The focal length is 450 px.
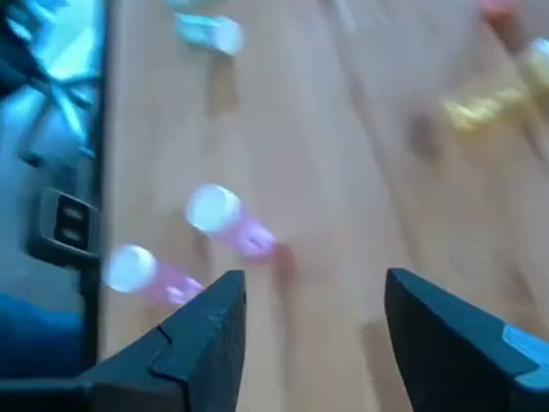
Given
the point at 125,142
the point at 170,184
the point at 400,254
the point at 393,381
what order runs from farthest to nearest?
the point at 125,142, the point at 170,184, the point at 400,254, the point at 393,381

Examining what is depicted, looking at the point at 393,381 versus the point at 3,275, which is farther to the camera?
the point at 3,275

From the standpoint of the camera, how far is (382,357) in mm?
228

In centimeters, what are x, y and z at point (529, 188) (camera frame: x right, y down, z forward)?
(13.4, -0.9, 23.1)

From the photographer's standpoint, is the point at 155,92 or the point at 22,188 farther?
the point at 22,188

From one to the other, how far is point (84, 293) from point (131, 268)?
113 millimetres

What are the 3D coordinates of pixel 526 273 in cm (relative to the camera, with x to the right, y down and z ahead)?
(12.4, 3.4, 21.5)

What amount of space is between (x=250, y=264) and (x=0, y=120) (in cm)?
226.5

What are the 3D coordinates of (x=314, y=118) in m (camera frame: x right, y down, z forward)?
(0.029, -0.061, 0.314)

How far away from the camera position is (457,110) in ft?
0.866

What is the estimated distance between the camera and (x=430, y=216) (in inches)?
9.73

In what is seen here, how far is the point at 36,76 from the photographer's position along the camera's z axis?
1261 millimetres

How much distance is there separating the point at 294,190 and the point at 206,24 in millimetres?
181

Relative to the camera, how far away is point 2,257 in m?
1.700

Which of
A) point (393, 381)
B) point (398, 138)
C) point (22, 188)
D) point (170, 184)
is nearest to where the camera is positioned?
point (393, 381)

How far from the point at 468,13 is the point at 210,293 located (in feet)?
0.958

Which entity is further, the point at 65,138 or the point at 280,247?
the point at 65,138

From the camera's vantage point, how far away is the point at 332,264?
0.260 meters

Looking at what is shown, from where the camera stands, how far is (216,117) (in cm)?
35.6

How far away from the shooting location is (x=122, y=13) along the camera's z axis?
0.479m

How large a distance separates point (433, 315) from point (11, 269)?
1871 millimetres

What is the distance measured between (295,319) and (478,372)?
196mm

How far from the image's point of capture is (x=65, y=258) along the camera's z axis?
321mm
